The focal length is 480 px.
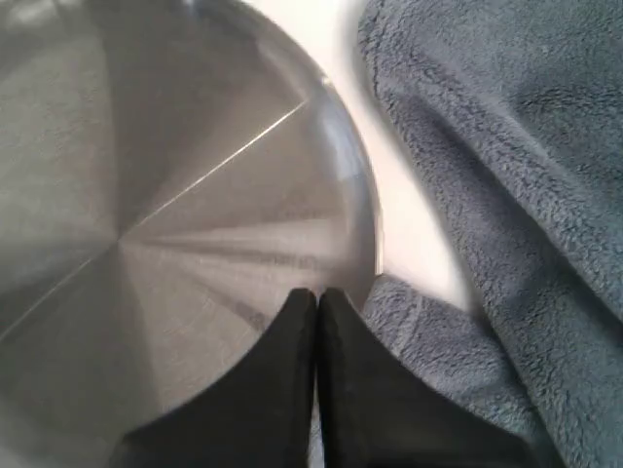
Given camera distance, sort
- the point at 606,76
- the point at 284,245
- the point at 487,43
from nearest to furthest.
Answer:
the point at 606,76 → the point at 487,43 → the point at 284,245

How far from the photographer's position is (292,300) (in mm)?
107

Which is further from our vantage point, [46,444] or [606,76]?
[46,444]

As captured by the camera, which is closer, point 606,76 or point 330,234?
point 606,76

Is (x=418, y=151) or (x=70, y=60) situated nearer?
(x=418, y=151)

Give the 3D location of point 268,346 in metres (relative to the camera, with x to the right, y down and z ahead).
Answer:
(-0.008, 0.024, 0.086)

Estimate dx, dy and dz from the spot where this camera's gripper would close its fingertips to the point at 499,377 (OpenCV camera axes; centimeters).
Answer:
(7.1, 2.9, 6.6)

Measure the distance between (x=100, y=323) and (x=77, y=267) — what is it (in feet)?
0.097

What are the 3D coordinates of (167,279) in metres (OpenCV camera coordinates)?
(-0.069, 0.031, 0.232)

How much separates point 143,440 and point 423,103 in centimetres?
17.3

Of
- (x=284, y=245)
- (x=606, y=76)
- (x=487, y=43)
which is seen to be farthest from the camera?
(x=284, y=245)

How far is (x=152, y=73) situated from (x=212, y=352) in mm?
136

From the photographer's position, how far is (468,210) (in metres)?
0.207

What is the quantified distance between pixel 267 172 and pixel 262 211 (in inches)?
0.72

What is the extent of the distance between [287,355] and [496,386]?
0.436 ft

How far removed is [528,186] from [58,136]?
0.215 metres

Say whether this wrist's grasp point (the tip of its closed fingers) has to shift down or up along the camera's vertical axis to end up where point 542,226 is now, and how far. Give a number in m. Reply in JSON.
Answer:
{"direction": "up", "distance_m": 0.029}

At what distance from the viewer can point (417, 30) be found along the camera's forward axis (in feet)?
0.649

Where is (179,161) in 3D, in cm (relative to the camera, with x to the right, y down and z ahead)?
(-6.3, -2.5, 23.0)

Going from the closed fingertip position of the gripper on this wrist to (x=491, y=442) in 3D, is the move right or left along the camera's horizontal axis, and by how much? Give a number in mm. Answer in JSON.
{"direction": "right", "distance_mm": 19}

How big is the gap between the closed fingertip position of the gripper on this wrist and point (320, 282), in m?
0.101

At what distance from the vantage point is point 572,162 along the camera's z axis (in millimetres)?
181

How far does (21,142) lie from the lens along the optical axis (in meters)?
0.241

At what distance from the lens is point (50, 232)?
0.240 metres

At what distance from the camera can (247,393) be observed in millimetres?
69

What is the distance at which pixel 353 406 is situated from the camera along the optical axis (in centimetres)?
6.6

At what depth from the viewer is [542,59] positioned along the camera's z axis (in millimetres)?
193
